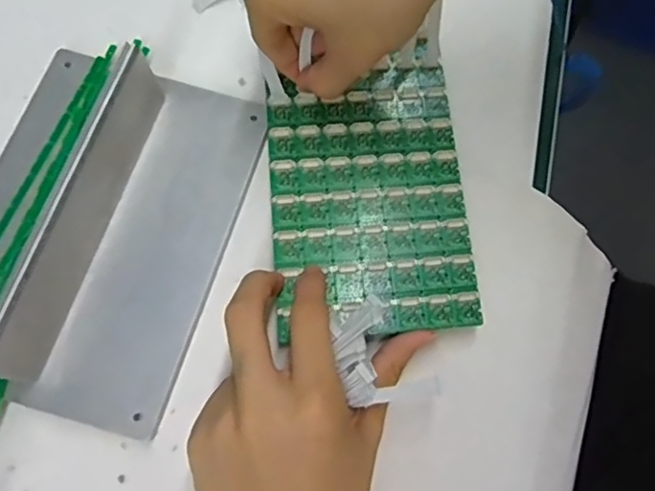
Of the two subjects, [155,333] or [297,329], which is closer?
[297,329]

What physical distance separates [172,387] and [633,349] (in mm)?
361

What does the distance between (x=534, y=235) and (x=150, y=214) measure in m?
0.230

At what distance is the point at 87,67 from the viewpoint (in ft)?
1.208

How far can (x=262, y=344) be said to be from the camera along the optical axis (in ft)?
0.869

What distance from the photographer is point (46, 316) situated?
1.004 feet

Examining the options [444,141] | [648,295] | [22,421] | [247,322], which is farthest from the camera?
[648,295]

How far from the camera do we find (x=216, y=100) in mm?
364

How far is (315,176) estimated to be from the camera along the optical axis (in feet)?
1.121

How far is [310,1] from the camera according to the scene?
0.257 metres

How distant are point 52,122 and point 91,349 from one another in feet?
0.454

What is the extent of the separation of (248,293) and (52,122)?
0.174m

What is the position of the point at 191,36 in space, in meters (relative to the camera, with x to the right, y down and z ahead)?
(-0.089, -0.138, 0.387)

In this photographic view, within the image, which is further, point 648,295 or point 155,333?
point 648,295

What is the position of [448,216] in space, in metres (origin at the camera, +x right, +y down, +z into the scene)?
(0.071, -0.017, 0.337)

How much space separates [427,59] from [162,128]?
16.9 centimetres

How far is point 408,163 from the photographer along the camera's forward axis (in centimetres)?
34.5

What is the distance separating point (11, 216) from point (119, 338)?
0.094 metres

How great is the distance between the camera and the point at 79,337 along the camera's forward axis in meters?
0.317

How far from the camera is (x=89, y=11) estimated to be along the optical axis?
38.8cm

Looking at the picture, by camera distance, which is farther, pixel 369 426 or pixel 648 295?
pixel 648 295

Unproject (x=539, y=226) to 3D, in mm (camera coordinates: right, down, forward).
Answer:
(133, -12, 358)

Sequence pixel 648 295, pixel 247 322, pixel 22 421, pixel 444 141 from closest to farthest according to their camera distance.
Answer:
1. pixel 247 322
2. pixel 22 421
3. pixel 444 141
4. pixel 648 295
